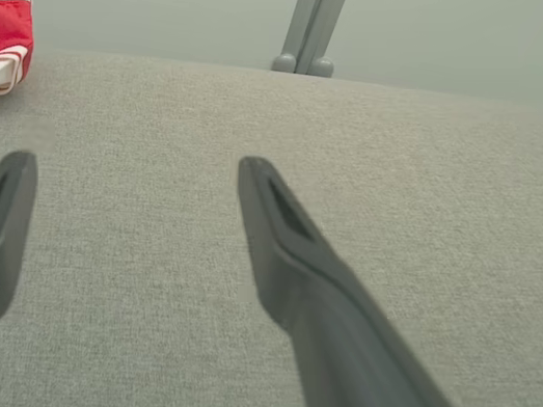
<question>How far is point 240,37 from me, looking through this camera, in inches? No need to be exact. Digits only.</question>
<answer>34</answer>
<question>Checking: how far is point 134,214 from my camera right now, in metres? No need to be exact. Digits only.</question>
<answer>0.30</answer>
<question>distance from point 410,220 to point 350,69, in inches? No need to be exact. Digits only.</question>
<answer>25</answer>
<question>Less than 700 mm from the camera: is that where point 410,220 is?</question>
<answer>Yes</answer>
